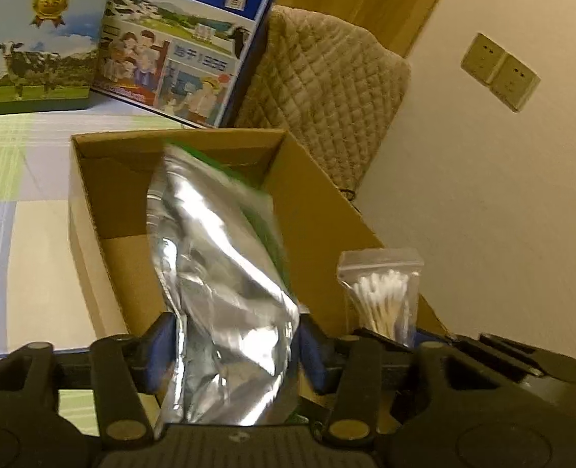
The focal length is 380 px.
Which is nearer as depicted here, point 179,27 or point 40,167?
point 40,167

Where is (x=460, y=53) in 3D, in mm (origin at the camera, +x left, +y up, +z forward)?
(-377, 373, 684)

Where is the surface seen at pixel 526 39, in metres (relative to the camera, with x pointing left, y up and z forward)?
(-0.475, 0.364, 0.558)

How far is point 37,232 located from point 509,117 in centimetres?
77.8

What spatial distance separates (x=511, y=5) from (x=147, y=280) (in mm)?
802

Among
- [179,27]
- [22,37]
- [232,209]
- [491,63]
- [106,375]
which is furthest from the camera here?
[491,63]

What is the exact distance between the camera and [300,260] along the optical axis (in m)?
0.388

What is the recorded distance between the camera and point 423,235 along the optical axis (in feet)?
2.699

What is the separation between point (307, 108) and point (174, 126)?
0.919 ft

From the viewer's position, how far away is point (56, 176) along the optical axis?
1.200 ft

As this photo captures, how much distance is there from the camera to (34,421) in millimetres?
51

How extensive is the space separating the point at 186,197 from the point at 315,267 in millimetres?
239

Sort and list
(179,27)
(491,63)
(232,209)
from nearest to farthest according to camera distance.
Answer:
(232,209) < (179,27) < (491,63)

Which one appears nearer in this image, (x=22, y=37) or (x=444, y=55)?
(x=22, y=37)

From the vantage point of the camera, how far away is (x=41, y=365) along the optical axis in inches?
2.82

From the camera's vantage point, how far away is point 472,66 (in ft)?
2.197

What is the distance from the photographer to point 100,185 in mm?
287

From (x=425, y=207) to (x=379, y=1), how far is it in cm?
44.9

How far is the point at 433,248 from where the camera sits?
80.4cm

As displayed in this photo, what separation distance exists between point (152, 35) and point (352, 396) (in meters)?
0.507

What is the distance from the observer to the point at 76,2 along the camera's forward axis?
333 millimetres

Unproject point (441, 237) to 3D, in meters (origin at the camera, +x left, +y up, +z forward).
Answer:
(-0.336, -0.008, 0.784)

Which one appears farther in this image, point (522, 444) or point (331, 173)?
point (331, 173)
